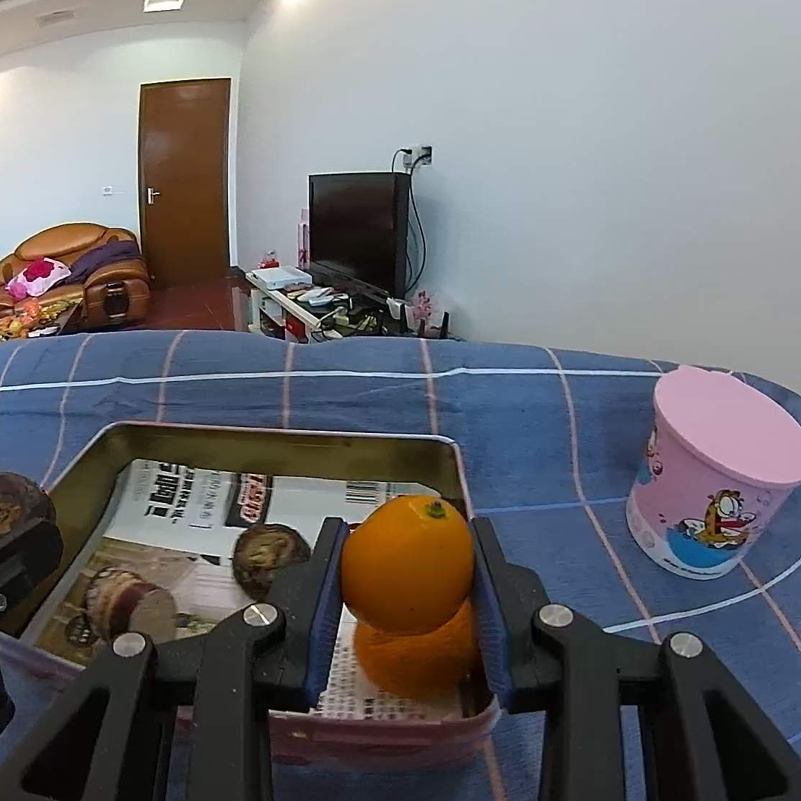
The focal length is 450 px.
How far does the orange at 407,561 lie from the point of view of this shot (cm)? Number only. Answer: 9.3
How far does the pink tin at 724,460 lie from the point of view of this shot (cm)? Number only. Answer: 16.0
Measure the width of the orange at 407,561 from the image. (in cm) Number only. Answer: 3.0
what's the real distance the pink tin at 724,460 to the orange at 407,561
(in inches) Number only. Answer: 6.2
